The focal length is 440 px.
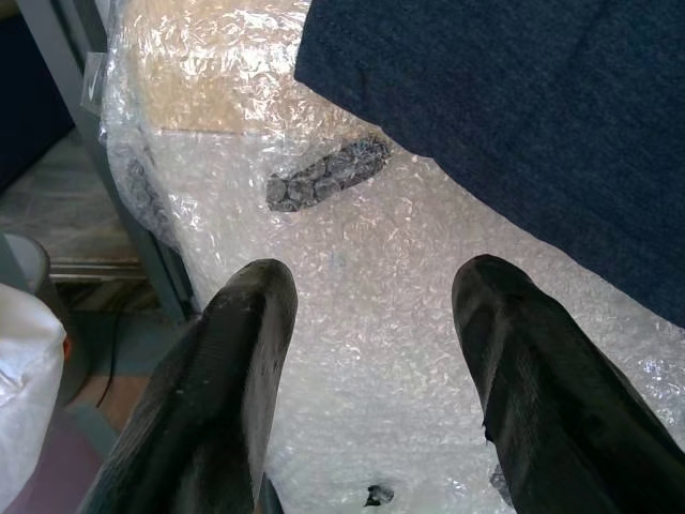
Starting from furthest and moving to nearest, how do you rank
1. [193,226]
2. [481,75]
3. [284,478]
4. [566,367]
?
[284,478] > [193,226] > [481,75] > [566,367]

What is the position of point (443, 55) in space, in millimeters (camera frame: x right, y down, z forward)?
(30, -63, 135)

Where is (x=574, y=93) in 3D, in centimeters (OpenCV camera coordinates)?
(7.0, -5.1, 13.4)

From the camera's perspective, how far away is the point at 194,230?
0.674 ft

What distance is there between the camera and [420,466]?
267 millimetres

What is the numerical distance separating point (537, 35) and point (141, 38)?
0.14 m

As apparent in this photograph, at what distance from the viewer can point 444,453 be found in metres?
0.26

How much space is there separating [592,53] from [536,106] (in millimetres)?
21

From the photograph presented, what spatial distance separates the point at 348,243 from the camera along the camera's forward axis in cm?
19.0

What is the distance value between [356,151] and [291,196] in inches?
1.34

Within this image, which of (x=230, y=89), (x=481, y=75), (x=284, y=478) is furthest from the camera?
(x=284, y=478)

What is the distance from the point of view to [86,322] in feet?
3.09

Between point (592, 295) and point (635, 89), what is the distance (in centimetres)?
8.5

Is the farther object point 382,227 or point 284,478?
point 284,478

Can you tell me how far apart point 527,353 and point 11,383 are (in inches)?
11.49

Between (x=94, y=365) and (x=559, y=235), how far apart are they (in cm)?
97.1

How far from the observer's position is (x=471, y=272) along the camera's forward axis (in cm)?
9.6

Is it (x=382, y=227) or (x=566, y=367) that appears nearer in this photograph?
(x=566, y=367)

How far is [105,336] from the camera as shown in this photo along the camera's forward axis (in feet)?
3.02

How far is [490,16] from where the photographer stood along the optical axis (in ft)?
0.43

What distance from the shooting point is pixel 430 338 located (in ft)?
0.71

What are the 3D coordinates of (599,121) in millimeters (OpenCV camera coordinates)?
(79, -43, 135)

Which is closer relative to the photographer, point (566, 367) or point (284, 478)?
point (566, 367)
